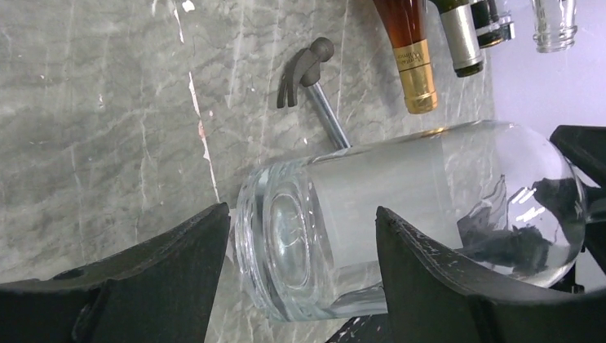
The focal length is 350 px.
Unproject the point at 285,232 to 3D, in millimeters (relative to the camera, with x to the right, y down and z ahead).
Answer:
(-8, 30, 177)

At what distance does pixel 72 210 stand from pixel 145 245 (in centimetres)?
8.6

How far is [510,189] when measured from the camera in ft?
0.497

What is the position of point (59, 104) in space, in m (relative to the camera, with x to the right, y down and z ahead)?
(-0.107, -0.029, 0.157)

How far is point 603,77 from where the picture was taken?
55.8 centimetres

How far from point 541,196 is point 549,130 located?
0.602 metres

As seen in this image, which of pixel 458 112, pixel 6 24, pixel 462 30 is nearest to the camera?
pixel 6 24

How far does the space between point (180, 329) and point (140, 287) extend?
0.029 m

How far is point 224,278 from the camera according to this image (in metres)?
0.218

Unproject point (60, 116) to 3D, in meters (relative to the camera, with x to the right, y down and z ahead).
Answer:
(-0.106, -0.024, 0.158)

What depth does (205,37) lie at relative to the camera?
0.683 ft

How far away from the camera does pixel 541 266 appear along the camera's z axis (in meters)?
0.148

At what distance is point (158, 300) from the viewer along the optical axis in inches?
3.32

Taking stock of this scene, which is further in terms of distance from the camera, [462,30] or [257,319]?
[462,30]

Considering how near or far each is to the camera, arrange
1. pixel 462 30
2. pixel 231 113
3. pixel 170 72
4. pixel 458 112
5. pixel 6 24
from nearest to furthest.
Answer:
pixel 6 24 < pixel 170 72 < pixel 231 113 < pixel 462 30 < pixel 458 112

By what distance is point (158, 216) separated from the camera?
0.619 feet

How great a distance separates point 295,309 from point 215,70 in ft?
0.471

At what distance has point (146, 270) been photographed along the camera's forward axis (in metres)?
0.080

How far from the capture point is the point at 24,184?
0.487 ft

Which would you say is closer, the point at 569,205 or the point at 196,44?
the point at 569,205

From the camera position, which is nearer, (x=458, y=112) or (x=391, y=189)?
(x=391, y=189)

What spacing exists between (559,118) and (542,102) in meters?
0.040
